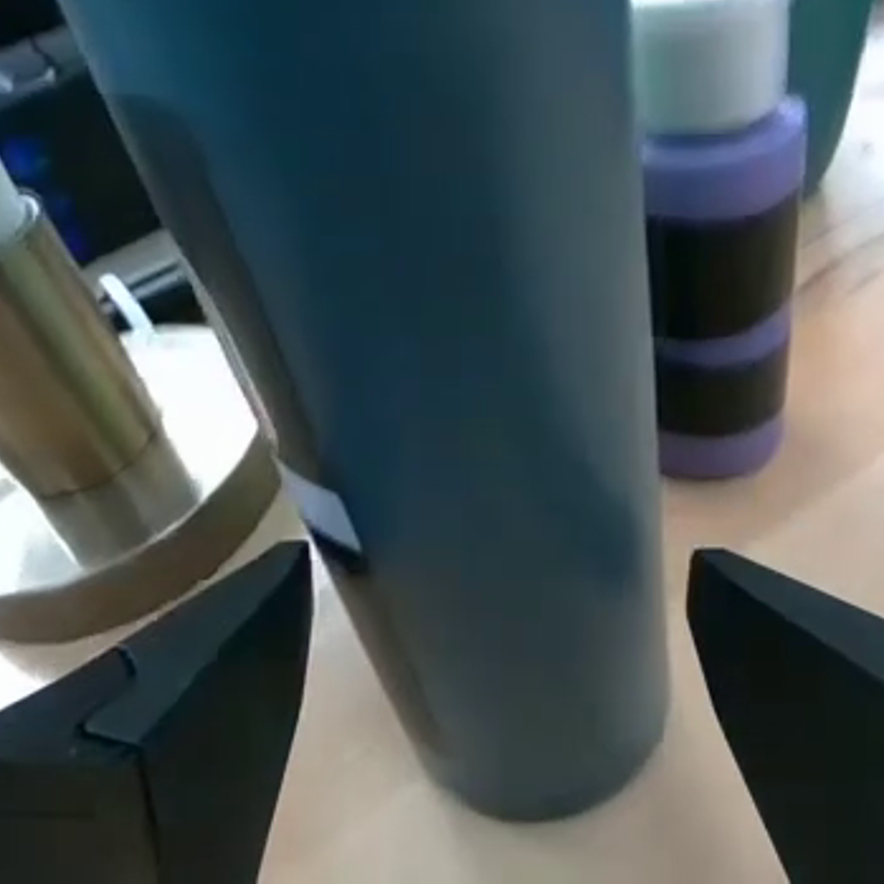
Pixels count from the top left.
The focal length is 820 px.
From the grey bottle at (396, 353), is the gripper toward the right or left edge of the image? right
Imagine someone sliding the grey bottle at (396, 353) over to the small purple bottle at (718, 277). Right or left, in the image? right
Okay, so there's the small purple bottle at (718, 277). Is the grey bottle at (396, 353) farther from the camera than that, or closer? closer
